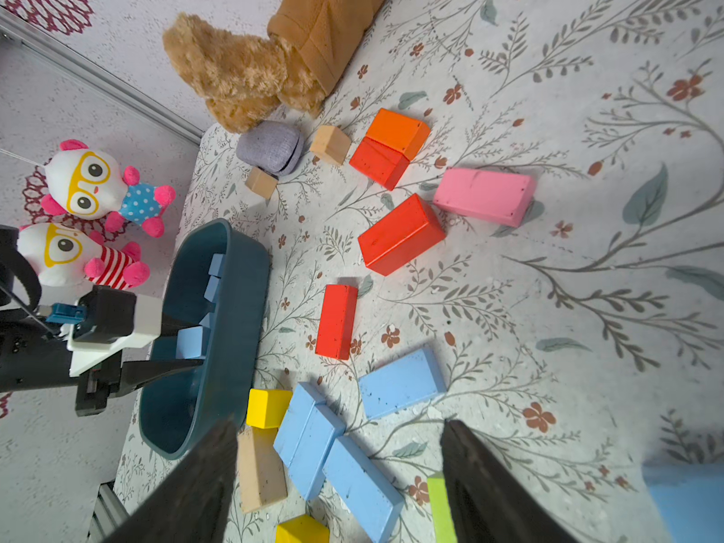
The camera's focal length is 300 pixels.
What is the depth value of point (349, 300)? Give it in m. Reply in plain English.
The estimated depth of point (349, 300) from the camera is 0.269 m.
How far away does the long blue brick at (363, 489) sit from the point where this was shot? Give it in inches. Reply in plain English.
From where the picture was taken, the long blue brick at (363, 489) is about 8.5 in away.
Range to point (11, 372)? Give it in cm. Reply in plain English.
Relative to the camera, point (11, 372) sits at a depth of 21.7 cm.
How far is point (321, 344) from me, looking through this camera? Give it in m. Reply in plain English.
Point (321, 344) lies at roughly 0.271 m from the camera.
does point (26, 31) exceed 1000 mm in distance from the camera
No.
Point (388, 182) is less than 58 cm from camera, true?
Yes.
